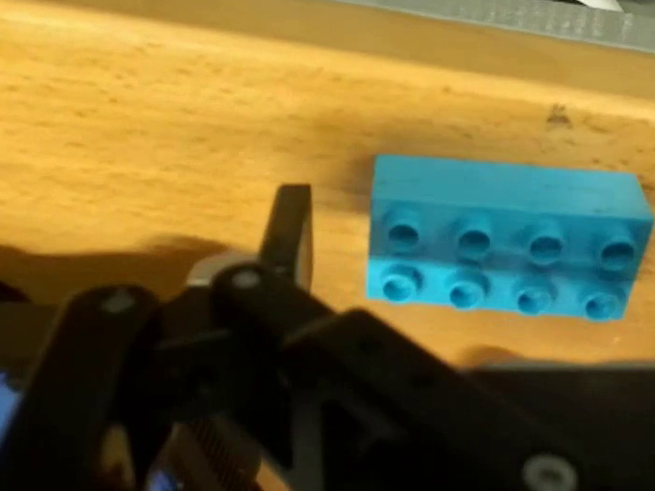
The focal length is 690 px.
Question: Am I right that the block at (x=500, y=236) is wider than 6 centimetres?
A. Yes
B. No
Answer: B

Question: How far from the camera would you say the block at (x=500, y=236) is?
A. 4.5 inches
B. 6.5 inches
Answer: B

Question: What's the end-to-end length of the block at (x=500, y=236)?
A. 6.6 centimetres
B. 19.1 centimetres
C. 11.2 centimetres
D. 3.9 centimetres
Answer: A

